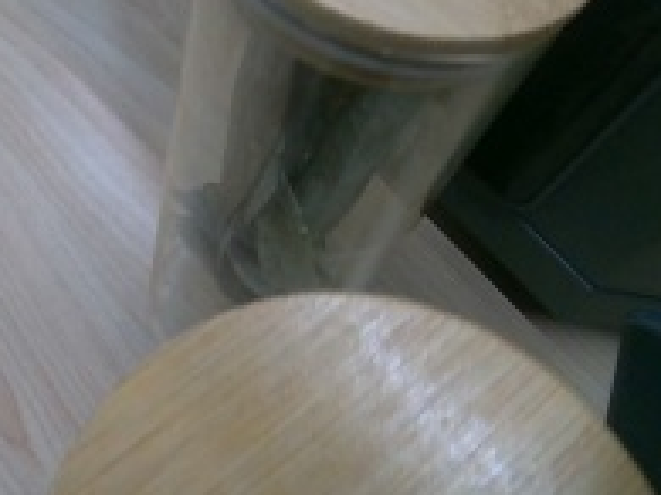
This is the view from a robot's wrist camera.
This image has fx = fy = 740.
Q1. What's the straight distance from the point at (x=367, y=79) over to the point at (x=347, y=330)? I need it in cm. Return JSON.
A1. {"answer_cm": 4.8}

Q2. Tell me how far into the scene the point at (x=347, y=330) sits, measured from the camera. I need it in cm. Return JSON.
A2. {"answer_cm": 8.5}

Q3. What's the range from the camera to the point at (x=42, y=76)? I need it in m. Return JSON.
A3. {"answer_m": 0.275}

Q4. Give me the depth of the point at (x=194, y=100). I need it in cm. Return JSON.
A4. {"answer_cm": 14.2}

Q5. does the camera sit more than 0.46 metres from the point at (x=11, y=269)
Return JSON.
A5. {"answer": false}

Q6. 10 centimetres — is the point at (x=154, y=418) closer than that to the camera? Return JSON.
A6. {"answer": true}

